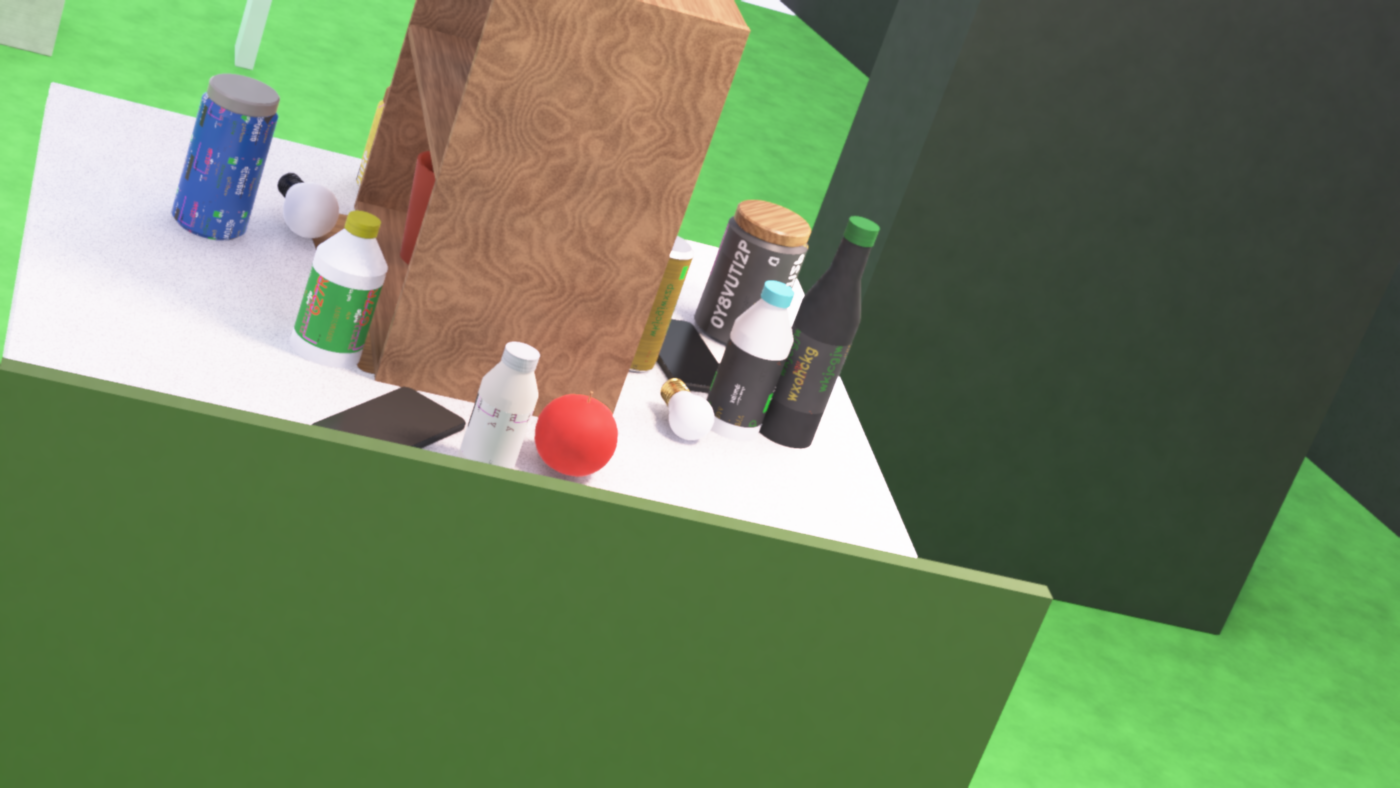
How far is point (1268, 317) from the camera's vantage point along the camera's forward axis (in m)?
4.377

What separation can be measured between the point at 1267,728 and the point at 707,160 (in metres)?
2.132

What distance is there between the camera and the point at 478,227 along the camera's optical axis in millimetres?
2351

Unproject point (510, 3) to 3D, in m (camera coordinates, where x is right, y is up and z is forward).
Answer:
(-0.161, 0.331, 2.259)

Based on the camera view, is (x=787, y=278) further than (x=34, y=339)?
Yes

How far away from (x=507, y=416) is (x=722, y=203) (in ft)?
11.629

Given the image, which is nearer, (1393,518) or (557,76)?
(557,76)

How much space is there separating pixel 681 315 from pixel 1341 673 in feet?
7.591

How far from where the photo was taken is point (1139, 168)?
421.3cm

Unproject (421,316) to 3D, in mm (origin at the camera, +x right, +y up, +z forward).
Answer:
(-249, 69, 2382)

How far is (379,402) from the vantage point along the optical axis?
235.2cm

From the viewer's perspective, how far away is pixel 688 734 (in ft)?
7.175

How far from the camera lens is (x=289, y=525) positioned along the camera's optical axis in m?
2.039

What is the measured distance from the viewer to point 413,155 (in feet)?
8.931

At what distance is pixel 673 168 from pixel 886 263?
1.896 metres

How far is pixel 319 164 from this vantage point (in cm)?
281.6

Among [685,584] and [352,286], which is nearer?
[685,584]
